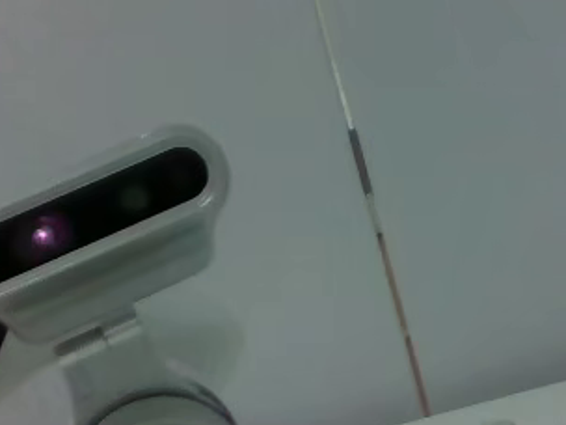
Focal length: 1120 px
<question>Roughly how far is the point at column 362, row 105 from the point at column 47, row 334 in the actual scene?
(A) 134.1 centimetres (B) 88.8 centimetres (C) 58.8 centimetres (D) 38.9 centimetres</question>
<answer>D</answer>
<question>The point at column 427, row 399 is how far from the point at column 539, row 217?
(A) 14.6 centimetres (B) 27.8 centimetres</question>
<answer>A</answer>
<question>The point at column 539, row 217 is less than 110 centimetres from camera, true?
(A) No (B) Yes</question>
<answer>B</answer>
